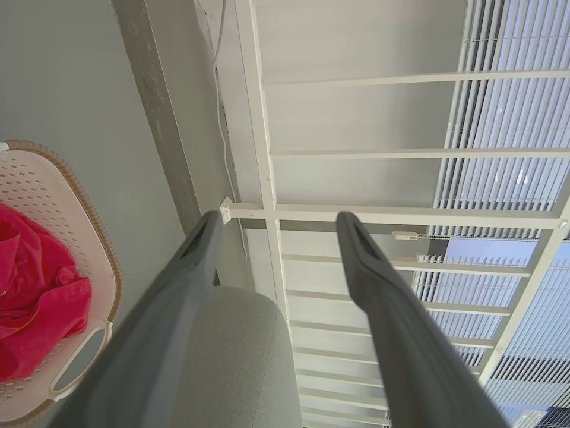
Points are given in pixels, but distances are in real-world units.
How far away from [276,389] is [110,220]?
50.7 cm

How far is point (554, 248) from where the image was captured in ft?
2.805

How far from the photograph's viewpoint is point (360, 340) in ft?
4.354

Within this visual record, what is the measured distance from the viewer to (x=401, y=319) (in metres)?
0.069

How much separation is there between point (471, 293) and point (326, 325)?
0.566m

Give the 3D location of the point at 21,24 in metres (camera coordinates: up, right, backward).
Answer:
(0.283, -0.393, -0.382)

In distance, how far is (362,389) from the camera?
151.2cm

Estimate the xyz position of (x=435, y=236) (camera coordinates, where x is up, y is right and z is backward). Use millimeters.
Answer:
(-78, 515, -1029)

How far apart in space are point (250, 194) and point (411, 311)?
44.69 inches

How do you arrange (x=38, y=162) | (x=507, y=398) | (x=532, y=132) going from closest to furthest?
(x=38, y=162) → (x=532, y=132) → (x=507, y=398)

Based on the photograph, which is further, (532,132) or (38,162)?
(532,132)

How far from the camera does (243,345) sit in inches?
25.29

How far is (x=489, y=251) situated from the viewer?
1028 millimetres

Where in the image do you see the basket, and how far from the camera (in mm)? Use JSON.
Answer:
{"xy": [66, 196], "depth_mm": 349}

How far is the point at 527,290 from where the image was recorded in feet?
3.094

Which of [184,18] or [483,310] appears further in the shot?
[483,310]

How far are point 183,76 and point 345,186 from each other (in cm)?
69.8

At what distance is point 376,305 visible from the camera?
76 mm
